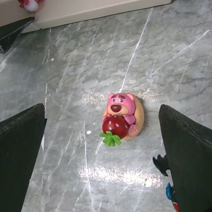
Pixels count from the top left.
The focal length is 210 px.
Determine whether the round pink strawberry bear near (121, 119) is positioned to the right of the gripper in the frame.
yep
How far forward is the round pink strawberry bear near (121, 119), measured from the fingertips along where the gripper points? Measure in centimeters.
~4.3 centimeters
